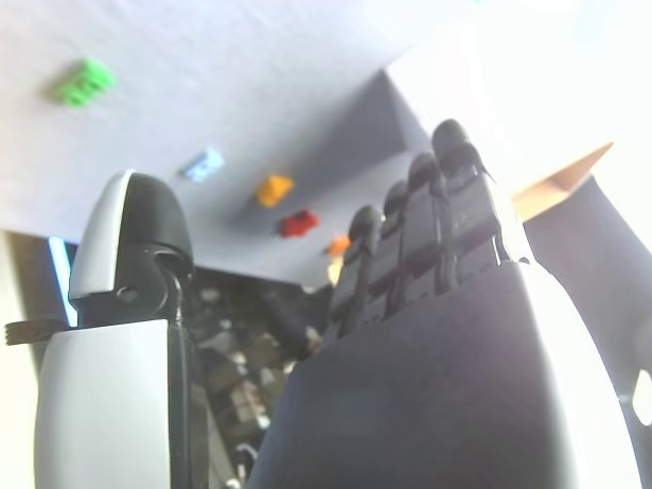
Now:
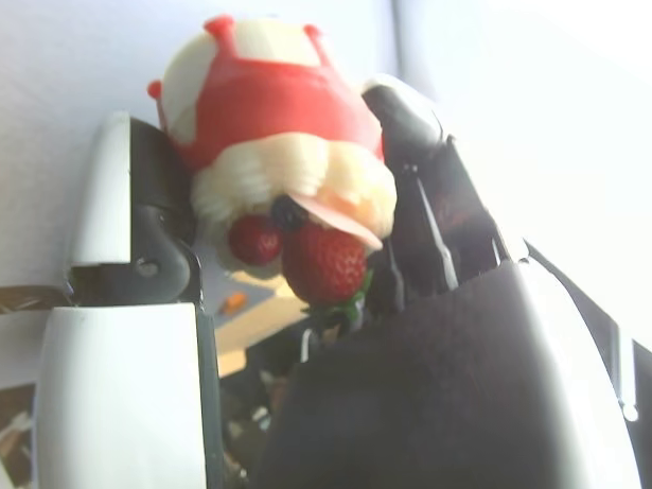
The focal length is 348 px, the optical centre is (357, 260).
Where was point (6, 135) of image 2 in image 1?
[308, 32]
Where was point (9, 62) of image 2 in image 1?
out of view
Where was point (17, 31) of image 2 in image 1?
out of view
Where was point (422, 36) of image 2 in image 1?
[615, 25]
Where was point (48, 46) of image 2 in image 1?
out of view
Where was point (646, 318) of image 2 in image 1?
out of view
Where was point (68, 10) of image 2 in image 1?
out of view
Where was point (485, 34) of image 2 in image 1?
out of view
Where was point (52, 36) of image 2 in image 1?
out of view
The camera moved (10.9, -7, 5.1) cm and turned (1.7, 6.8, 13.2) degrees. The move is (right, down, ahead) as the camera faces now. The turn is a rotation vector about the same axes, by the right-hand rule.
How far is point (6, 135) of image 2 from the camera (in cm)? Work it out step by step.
In image 1: (308, 32)
Lens distortion: too large to triangulate
Estimated depth ≈ 20.6 cm
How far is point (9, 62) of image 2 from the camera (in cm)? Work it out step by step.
In image 1: out of view, so can't triangulate
Estimated depth ≈ 18.0 cm
